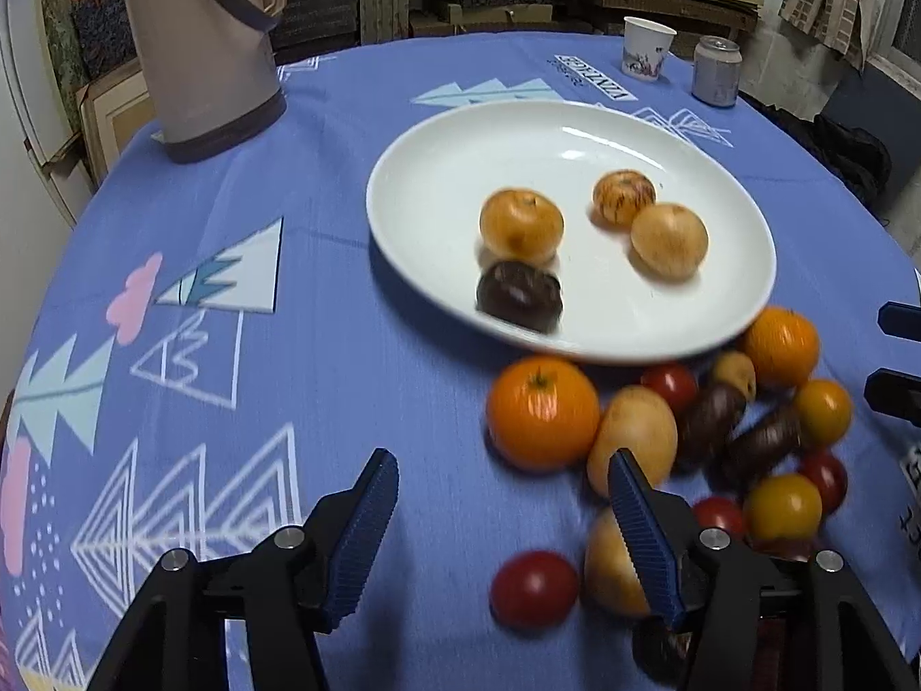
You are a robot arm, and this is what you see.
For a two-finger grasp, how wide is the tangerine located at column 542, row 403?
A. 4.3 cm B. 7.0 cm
A
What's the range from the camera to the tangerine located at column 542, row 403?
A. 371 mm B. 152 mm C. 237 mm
B
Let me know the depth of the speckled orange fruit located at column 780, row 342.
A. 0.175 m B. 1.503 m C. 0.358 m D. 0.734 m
A
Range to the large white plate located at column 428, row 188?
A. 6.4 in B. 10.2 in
B
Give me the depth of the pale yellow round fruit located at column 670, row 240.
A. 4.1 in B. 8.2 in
B
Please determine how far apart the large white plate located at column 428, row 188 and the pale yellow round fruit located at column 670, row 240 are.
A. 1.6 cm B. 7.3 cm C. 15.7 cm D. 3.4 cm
C
